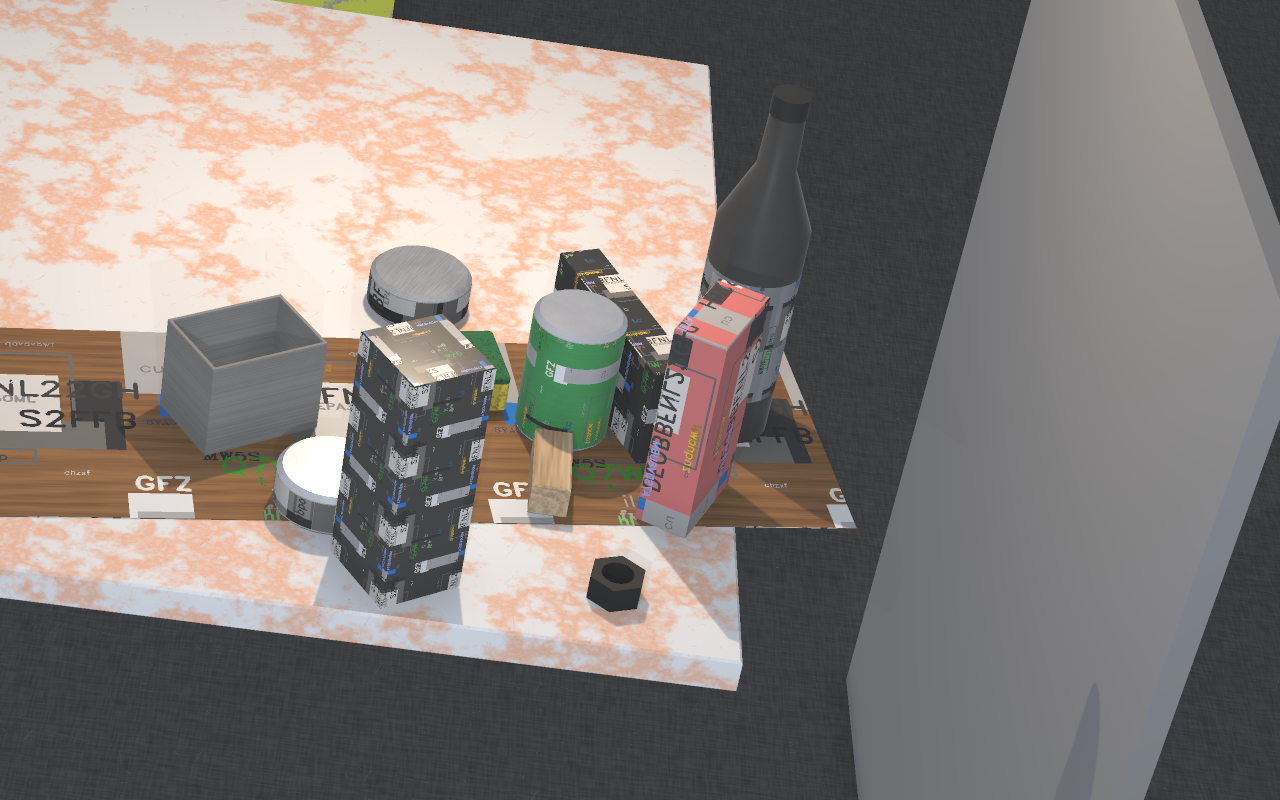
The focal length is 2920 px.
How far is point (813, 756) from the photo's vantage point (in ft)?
10.61

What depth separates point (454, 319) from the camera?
2420mm

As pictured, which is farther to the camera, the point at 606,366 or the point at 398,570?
the point at 606,366

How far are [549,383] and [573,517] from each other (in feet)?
0.36

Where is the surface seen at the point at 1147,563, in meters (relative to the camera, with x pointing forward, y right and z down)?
(2.197, 0.381, 0.123)

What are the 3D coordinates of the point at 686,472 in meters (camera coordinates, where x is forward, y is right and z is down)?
(2.209, 0.035, 0.055)

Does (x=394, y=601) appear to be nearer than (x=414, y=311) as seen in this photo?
Yes

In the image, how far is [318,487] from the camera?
215.5cm

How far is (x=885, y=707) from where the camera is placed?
122.31 inches

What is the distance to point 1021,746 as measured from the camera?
2.50m

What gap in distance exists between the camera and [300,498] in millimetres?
2151

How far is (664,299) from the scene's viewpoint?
2519 mm

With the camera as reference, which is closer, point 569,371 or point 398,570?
point 398,570

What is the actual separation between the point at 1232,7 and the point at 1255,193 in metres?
3.07

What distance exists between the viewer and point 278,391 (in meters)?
2.23

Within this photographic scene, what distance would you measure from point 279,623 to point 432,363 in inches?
9.17

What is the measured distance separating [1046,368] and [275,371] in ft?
2.44
